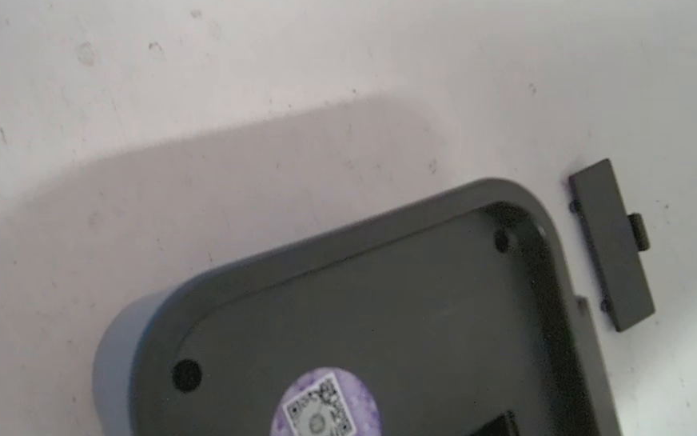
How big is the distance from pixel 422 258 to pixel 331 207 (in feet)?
0.075

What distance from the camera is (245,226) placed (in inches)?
4.53

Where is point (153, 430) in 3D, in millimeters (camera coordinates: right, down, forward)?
(-32, 33, 83)

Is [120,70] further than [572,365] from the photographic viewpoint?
No

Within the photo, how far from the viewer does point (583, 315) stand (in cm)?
14.9

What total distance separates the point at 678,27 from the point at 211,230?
7.91 inches

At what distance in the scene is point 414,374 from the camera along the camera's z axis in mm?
119

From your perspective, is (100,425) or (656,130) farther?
(656,130)

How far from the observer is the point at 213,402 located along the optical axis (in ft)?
0.303

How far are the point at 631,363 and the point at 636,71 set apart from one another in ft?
0.303

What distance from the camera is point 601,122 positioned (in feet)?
0.654

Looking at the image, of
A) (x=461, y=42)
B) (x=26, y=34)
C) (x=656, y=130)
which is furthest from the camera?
(x=656, y=130)

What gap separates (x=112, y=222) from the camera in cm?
9.7

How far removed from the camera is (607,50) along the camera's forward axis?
207mm

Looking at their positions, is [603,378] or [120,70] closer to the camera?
[120,70]

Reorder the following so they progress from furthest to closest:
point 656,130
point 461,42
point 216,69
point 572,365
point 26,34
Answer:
point 656,130 → point 461,42 → point 572,365 → point 216,69 → point 26,34

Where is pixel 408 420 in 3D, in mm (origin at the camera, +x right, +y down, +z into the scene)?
(11, 39, 116)

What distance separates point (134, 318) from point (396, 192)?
7.4 cm

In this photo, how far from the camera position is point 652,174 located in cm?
21.3

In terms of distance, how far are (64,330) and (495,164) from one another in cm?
12.3

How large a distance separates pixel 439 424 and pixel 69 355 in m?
0.078

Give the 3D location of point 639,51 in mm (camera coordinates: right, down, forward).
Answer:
(94, -53, 218)

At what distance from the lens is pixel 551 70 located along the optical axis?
0.617ft
